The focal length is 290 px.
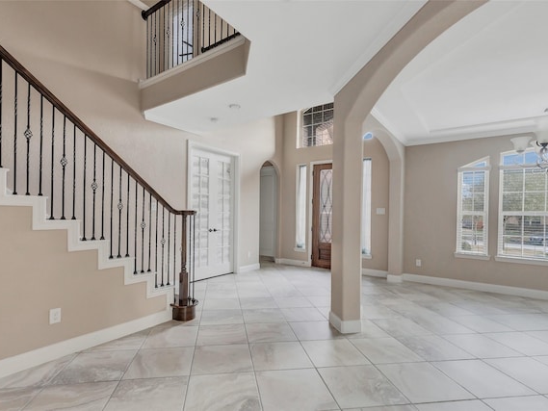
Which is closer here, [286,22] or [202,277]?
[286,22]

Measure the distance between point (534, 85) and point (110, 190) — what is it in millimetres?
5097

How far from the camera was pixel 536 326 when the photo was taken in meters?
3.24

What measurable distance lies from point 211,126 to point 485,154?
4.56 m

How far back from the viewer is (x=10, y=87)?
284 cm

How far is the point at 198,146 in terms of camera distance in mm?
4939

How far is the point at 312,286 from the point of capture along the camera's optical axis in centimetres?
486

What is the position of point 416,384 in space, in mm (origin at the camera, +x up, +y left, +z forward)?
(-1336, -1063, 2125)

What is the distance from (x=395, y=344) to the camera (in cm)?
277

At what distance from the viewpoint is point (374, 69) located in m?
2.45

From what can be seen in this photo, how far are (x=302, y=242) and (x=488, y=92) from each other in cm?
438

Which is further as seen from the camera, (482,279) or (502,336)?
(482,279)

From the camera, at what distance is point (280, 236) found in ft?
22.6

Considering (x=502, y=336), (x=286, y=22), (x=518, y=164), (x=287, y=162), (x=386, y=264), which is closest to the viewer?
(x=286, y=22)

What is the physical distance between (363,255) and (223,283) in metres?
2.78

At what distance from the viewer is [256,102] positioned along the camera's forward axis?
3.51m

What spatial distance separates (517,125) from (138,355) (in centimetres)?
586

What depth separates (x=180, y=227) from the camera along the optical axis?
454cm

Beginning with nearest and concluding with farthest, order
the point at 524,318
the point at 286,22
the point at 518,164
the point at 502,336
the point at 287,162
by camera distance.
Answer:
the point at 286,22
the point at 502,336
the point at 524,318
the point at 518,164
the point at 287,162

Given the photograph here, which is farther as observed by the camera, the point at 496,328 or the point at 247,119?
the point at 247,119

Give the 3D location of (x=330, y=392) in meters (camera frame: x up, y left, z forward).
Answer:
(-1.32, -0.40, 2.03)

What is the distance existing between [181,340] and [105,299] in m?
0.83

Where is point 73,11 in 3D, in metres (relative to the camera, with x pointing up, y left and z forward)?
(2.23, 2.30, 3.35)
